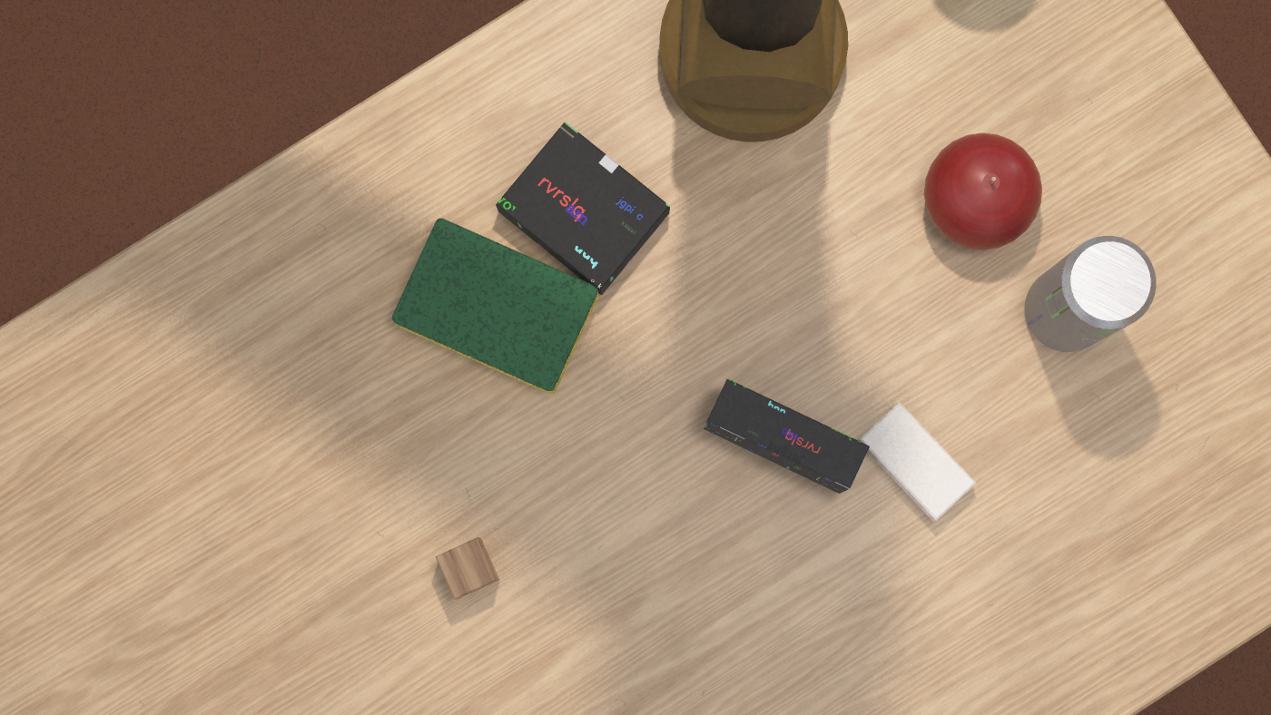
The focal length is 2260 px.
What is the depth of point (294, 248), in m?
1.407
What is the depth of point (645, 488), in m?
1.392
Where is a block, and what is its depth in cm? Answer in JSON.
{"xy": [917, 462], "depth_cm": 137.5}
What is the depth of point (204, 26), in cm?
235.3
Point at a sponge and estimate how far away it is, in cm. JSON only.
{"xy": [496, 306], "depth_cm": 137.6}
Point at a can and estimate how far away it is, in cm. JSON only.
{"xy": [1090, 294], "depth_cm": 126.8}
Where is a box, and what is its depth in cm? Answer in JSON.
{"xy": [786, 437], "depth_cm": 132.1}
